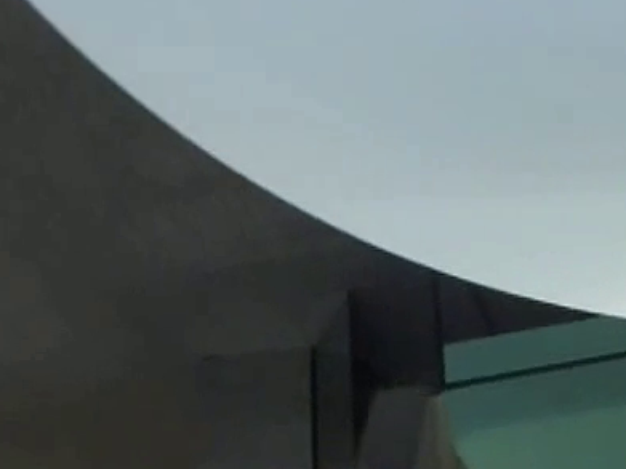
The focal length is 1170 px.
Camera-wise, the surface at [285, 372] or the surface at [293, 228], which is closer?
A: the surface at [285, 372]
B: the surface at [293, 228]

B

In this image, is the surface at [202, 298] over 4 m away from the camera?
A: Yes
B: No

B

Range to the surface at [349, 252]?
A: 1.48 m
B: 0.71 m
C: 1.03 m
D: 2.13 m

D

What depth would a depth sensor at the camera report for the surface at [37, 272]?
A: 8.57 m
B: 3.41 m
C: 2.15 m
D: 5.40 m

C

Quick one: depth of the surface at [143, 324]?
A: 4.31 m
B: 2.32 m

B

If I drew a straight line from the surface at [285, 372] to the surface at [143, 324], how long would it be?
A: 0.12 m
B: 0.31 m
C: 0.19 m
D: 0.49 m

B

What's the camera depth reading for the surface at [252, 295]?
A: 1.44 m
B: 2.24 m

B

